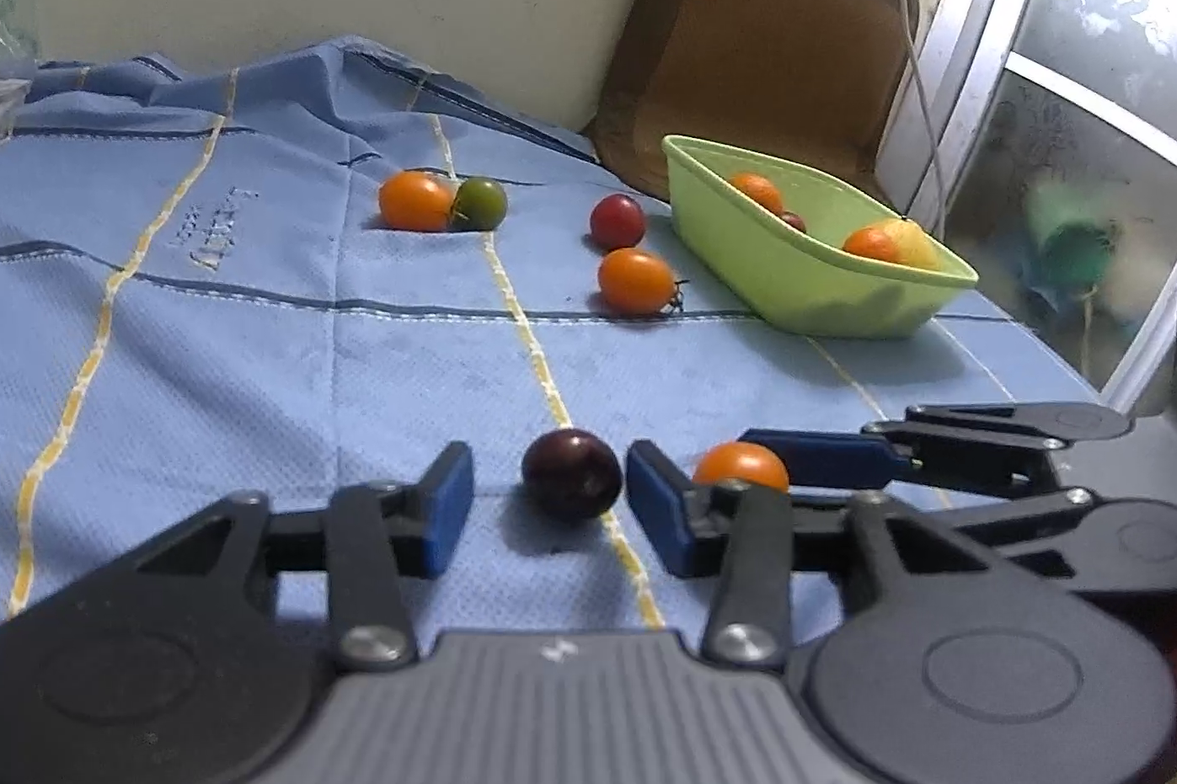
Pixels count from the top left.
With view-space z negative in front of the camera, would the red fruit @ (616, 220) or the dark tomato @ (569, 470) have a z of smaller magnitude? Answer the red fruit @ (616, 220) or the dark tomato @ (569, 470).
the dark tomato

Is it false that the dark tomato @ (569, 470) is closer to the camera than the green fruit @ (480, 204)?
no

